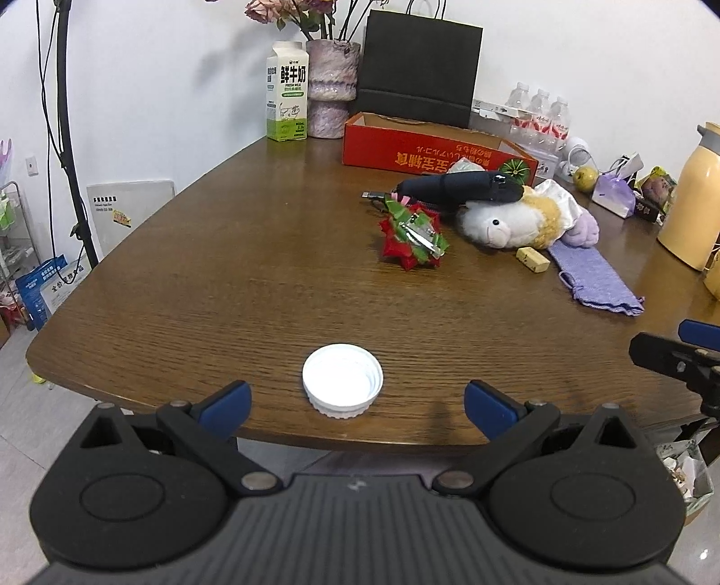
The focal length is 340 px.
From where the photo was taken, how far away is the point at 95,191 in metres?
0.894

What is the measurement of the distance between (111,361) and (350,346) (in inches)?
6.14

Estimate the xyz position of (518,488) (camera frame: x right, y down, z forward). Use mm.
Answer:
(31, 37, 53)

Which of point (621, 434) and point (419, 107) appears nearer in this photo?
point (621, 434)

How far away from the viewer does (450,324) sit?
232mm

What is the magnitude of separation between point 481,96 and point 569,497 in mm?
917

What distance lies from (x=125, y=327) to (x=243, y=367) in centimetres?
10.1

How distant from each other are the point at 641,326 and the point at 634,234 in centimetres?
40.4

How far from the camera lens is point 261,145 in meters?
0.634

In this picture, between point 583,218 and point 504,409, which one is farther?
point 583,218

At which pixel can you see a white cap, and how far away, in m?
(342, 381), 0.167 m

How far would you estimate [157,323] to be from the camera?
0.204 m

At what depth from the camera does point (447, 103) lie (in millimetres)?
637

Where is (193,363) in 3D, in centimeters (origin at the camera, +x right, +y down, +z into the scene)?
(-9.9, 3.8, 18.3)

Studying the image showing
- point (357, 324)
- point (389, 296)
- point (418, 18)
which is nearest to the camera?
point (357, 324)

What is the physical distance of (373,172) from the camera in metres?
0.508

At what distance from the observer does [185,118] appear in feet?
2.539

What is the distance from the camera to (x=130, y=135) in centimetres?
79.0
